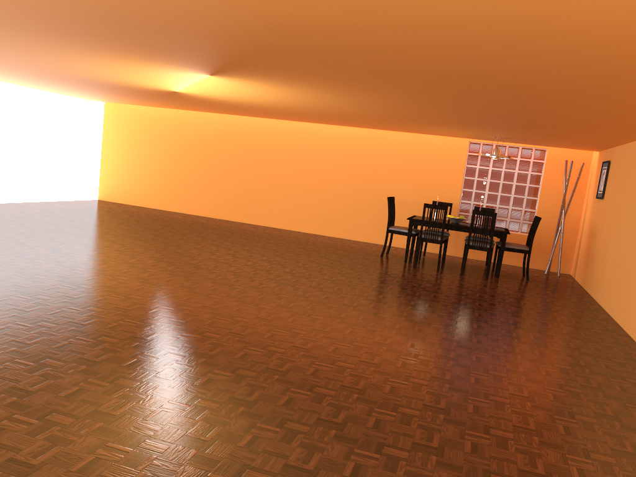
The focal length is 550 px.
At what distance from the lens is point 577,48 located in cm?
232

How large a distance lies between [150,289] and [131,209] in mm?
5313

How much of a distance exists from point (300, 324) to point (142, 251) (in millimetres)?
2600

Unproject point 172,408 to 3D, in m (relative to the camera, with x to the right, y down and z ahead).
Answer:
(-0.62, 0.73, 2.35)

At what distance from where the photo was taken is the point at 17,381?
7.96 ft

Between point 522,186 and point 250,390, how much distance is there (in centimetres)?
639

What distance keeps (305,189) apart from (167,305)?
205 inches

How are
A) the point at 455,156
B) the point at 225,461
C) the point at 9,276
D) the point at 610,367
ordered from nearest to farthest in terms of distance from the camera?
the point at 225,461
the point at 610,367
the point at 9,276
the point at 455,156

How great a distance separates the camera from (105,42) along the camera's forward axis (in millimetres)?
3563

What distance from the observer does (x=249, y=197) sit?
9.14 m

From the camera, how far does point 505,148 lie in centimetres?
795

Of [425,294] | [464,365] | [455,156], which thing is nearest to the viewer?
[464,365]

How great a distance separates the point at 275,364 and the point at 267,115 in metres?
5.45

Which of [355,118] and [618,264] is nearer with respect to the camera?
[618,264]

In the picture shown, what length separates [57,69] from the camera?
5372mm

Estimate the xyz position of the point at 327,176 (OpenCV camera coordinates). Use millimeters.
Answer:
(143, -990, 8732)

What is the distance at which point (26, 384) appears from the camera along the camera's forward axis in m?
2.41

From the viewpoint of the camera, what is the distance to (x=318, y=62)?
11.0ft

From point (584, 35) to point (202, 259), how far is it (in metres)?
4.28

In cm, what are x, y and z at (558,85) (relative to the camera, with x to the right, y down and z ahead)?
(138, -88, 316)

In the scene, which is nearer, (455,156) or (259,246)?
(259,246)

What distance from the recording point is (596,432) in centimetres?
263

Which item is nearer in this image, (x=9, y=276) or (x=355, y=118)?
(x=9, y=276)
